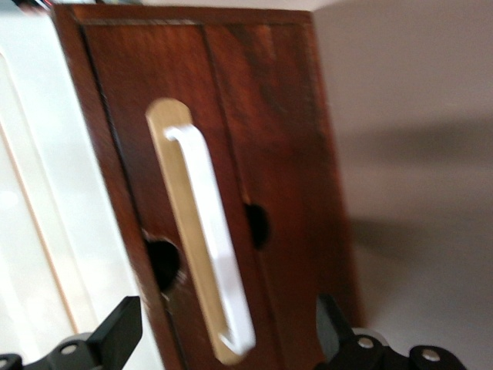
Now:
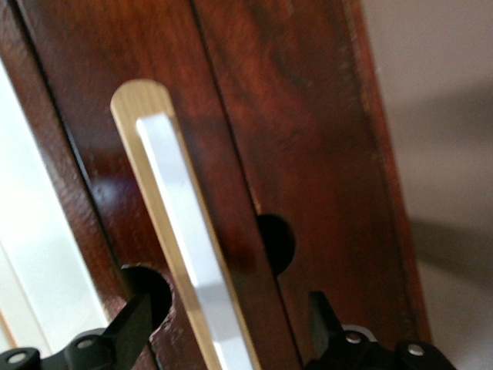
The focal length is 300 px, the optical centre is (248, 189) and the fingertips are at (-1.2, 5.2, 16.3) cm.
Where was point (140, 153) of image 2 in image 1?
[168, 153]
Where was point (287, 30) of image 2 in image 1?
[271, 71]
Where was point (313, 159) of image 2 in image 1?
[285, 165]
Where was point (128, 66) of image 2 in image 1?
[161, 88]
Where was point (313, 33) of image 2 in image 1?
[288, 74]
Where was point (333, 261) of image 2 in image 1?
[297, 242]
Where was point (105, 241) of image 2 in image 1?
[137, 220]
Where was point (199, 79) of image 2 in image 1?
[209, 102]
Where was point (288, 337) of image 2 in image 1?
[264, 299]
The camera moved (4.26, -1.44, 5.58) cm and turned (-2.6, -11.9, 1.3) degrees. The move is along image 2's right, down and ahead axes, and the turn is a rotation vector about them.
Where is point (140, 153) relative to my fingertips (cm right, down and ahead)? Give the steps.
Same point in image 1: (168, 153)
Lens distortion: small
Without the rotation = (168, 153) rotated by (2.6, 11.9, -1.3) degrees = (231, 142)
Parallax in x = 231 − 140 = 91 px
Pixels from centre = 231 − 248 = -17 px
Depth = (focal length × move right − pixels from centre × move ahead) / parallax = (300 × 4.26 − (-17) × 5.58) / 91 = (1278 − (-94.86)) / 91 = 1372.86 / 91 = 15.1 cm
Right of the camera = (x − centre x) × depth / focal length = (140 − 248) × 15.1 / 300 = -5.4 cm
Down from the camera = (y − centre y) × depth / focal length = (153 − 189) × 15.1 / 300 = -1.8 cm
Offset = (right, down, depth) − fingertips = (-5.4, -1.8, 15.1) − (-1.2, 5.2, 16.3) = (-4.2, -7.0, -1.2) cm
Between the fingers? no
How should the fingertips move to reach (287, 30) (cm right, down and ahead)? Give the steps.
Same point in image 1: (271, 71)
Lens distortion: small
Without the rotation = (271, 71) rotated by (2.6, 11.9, -1.3) degrees = (334, 49)
Parallax in x = 334 − 287 = 47 px
Pixels from centre = 334 − 248 = 86 px
Depth = (focal length × move right − pixels from centre × move ahead) / parallax = (300 × 4.26 − 86 × 5.58) / 47 = (1278 − 479.88) / 47 = 798.12 / 47 = 17.0 cm
Right of the camera = (x − centre x) × depth / focal length = (287 − 248) × 17.0 / 300 = 2.2 cm
Down from the camera = (y − centre y) × depth / focal length = (30 − 189) × 17.0 / 300 = -9.0 cm
Offset = (right, down, depth) − fingertips = (2.2, -9.0, 17.0) − (-1.2, 5.2, 16.3) = (3.4, -14.2, 0.7) cm
Between the fingers? no
